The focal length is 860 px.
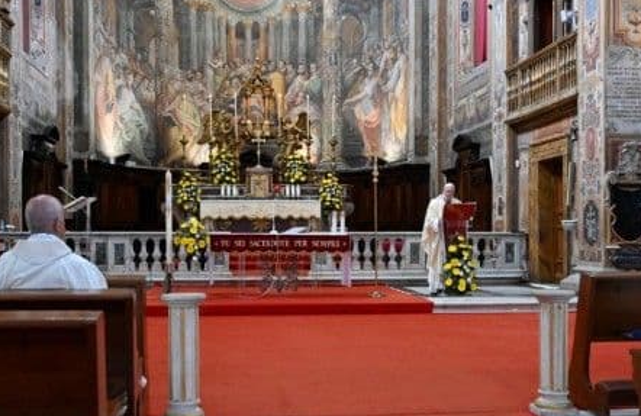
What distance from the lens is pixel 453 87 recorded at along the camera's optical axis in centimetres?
2150

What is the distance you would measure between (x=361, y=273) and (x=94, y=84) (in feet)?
31.2

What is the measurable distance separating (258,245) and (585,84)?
5623mm

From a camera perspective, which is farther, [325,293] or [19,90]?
[19,90]

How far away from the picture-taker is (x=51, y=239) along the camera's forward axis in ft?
14.4

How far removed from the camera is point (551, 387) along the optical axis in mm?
5290

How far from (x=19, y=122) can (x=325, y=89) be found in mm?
10404

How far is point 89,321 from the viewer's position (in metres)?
2.73

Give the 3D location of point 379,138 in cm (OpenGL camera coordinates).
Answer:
(165, 193, -2427)

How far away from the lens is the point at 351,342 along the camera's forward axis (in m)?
8.56

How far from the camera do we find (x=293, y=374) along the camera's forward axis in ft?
22.2

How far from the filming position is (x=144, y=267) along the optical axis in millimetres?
15081

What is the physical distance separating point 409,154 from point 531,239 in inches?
266

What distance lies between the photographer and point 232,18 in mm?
25338

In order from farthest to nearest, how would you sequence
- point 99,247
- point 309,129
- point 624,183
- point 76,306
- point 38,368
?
point 309,129
point 99,247
point 624,183
point 76,306
point 38,368

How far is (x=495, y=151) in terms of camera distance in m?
18.0

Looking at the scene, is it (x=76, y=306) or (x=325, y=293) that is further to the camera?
(x=325, y=293)

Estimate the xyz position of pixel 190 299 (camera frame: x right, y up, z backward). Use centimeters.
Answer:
(-77, -54, -508)

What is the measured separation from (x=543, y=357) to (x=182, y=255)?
33.4ft

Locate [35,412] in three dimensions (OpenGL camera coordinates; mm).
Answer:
(-998, -716, -2965)

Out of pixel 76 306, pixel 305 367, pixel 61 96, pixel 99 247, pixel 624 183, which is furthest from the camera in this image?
pixel 61 96

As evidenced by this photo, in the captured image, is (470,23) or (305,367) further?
(470,23)

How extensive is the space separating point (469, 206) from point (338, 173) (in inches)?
431
